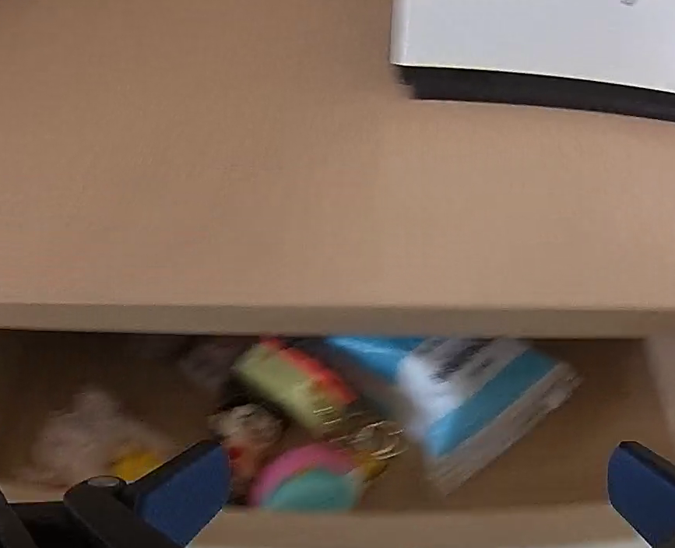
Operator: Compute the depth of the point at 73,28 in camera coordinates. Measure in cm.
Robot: Roughly 40.6 cm from the viewpoint.
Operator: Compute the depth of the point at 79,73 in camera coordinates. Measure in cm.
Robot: Roughly 33.8 cm from the viewpoint.
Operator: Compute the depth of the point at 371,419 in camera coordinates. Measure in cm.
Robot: Roughly 29.5 cm from the viewpoint.
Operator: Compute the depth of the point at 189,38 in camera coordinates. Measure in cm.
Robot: Roughly 36.2 cm from the viewpoint.
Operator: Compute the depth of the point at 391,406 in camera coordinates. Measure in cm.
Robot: Roughly 29.4 cm from the viewpoint.
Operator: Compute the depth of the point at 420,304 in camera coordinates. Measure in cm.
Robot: Roughly 19.4 cm from the viewpoint.
